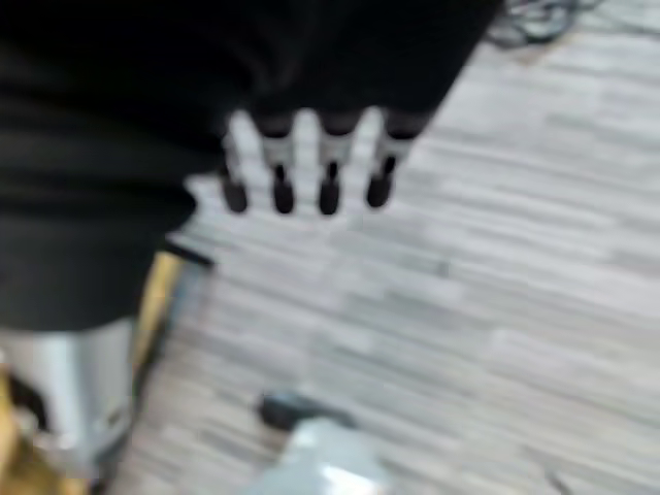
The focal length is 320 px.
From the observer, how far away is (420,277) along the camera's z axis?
70.2 centimetres

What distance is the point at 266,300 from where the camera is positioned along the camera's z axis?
0.737 metres

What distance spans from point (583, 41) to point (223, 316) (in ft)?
3.496

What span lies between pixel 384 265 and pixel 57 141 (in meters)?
0.650

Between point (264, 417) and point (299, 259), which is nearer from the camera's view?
point (264, 417)

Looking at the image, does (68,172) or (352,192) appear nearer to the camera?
(68,172)

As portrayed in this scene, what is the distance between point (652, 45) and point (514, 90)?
346 mm

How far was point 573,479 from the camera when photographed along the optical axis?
0.587 meters

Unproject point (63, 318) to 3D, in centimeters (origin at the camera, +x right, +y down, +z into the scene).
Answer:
(-14.1, 3.1, 18.3)

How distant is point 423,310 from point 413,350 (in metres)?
0.084

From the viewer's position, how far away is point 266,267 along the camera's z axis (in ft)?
2.476

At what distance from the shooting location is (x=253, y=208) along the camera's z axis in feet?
2.596

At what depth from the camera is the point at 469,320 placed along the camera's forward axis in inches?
26.42

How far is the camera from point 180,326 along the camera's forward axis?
0.749 m

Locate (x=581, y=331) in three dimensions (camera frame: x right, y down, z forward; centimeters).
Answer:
(52.0, 13.4, 64.0)

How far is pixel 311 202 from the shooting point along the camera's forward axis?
2.537ft

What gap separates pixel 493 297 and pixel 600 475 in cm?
36.1

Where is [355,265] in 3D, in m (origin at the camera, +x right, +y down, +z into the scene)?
(0.089, 0.005, 0.727)

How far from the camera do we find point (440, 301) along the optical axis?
686 mm

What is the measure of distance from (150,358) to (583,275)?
36.83 inches

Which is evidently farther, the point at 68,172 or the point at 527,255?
the point at 527,255
